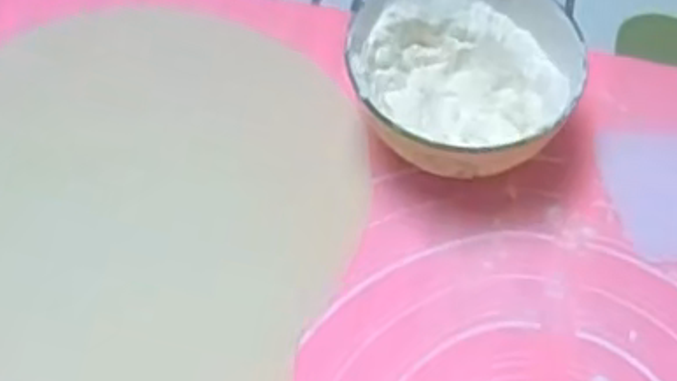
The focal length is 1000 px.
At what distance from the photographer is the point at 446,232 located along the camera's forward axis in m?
0.498

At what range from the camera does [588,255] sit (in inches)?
19.11

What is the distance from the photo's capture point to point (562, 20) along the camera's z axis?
49.2 centimetres

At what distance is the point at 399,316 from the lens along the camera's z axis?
0.473 meters

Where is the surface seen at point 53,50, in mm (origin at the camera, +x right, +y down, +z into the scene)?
(-151, -75, 555)

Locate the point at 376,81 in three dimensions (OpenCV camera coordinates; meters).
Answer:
(0.019, -0.055, 0.505)

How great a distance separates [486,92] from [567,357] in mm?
148

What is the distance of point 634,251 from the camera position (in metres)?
0.487

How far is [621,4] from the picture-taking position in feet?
1.922

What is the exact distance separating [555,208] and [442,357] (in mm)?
101

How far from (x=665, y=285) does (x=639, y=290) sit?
0.046ft

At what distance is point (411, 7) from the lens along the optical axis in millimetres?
515

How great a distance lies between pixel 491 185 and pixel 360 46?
0.320 feet

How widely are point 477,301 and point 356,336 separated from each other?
0.060 m

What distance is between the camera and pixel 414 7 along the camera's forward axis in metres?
0.516

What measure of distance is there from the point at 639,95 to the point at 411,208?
0.476 ft

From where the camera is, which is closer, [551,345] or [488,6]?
[551,345]

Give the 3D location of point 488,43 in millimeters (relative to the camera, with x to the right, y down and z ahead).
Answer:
(79, -78, 518)

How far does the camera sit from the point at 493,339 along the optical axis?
464 millimetres

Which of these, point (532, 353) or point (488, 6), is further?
point (488, 6)
